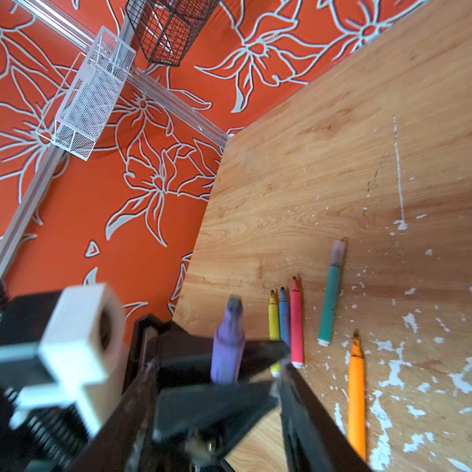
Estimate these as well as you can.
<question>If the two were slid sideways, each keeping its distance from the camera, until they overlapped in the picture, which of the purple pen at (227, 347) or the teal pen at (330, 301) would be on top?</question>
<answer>the purple pen</answer>
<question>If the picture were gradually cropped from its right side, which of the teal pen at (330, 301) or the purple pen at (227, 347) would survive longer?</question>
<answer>the purple pen</answer>
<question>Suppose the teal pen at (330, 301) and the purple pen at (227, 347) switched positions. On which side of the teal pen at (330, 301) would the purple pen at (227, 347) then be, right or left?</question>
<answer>right</answer>
